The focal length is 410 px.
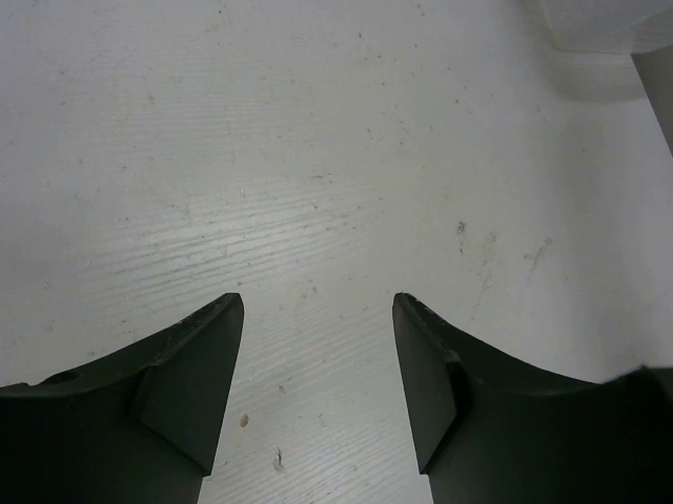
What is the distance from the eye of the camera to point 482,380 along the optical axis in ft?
0.223

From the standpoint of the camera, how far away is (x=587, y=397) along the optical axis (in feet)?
0.137

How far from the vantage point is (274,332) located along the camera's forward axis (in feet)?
0.732

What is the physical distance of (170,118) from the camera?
0.223m

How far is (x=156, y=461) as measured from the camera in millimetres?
78

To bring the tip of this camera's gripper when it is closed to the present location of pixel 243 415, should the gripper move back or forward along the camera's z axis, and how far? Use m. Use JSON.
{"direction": "forward", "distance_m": 0.057}

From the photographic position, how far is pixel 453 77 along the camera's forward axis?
33.6 cm

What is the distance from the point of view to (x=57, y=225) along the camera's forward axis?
0.188m

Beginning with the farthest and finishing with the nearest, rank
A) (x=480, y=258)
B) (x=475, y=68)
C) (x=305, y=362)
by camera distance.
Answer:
(x=475, y=68) → (x=480, y=258) → (x=305, y=362)

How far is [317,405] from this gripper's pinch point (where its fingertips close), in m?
0.099

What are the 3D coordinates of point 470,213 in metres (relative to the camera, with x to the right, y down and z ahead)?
(0.108, -0.034, 0.310)

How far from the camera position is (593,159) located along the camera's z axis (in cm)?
40.5

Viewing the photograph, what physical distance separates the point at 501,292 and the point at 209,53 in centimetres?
25.7

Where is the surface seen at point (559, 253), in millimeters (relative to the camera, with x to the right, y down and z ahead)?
(198, -4, 349)

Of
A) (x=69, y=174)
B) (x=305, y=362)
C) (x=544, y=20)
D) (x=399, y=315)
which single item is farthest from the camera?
(x=544, y=20)

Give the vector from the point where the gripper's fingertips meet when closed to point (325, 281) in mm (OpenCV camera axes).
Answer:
(3, -2, 94)

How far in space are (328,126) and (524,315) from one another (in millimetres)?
204

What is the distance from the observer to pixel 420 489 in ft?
0.793

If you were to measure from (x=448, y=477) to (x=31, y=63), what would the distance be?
0.247m

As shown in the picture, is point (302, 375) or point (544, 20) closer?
point (302, 375)

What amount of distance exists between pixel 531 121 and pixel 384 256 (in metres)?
0.221

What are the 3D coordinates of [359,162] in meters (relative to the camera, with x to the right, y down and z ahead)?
(0.020, -0.064, 0.273)

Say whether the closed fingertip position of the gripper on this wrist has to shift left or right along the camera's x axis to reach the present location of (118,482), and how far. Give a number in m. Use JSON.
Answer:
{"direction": "left", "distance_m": 0.031}

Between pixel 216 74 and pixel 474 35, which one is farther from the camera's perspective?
pixel 474 35

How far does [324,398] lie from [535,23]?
0.423m

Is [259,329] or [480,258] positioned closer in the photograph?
[259,329]

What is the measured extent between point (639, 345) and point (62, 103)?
0.478 m
